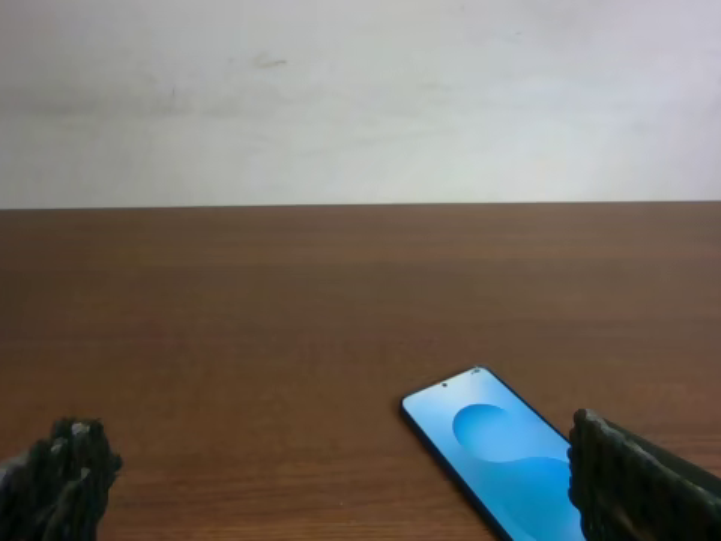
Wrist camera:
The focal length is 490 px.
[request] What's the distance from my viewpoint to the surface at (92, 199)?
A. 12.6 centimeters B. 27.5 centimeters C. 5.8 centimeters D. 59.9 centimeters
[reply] D.
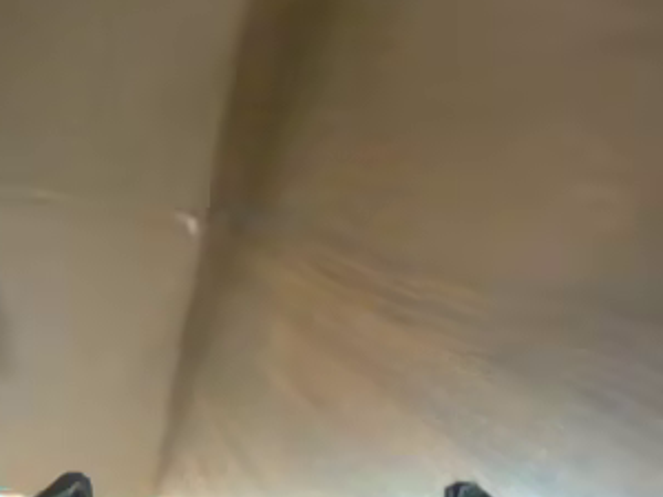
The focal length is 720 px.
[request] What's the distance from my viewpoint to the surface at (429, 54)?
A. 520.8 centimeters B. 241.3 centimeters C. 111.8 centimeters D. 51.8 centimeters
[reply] D.
